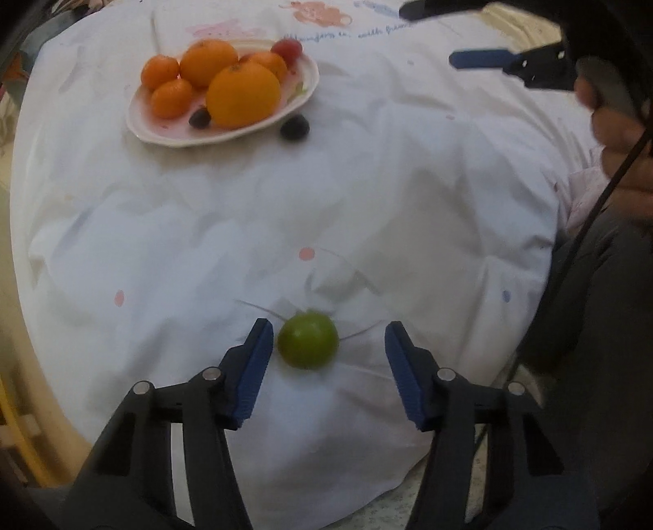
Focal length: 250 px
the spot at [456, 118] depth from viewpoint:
20.7 cm
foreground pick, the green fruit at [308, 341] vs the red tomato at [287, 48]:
the green fruit
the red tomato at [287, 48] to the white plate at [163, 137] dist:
15.2 cm
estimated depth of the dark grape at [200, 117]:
17.2 cm
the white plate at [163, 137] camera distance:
15.3 cm
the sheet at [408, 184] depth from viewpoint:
17.4 cm
